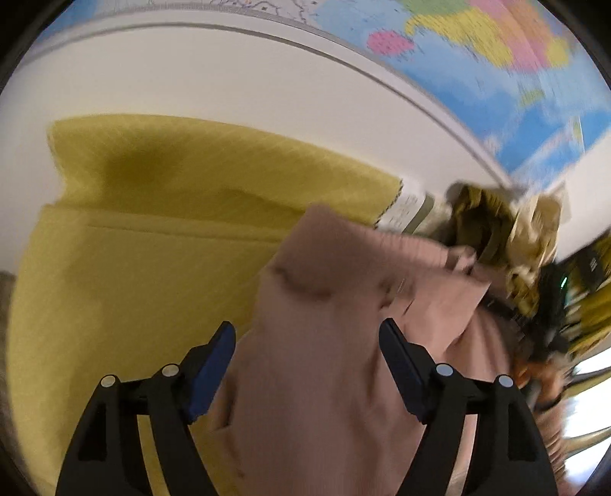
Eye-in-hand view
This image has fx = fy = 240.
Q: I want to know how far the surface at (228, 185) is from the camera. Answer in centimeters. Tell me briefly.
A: Roughly 22.4 centimeters from the viewpoint.
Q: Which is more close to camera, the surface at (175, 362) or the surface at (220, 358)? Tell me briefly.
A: Going with the surface at (220, 358).
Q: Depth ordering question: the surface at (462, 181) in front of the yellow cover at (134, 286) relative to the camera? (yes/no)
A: no
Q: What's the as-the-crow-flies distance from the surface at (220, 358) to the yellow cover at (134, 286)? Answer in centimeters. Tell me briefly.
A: Straight line: 10.9 centimeters.
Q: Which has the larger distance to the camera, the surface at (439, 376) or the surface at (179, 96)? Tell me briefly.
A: The surface at (179, 96), I'd say.
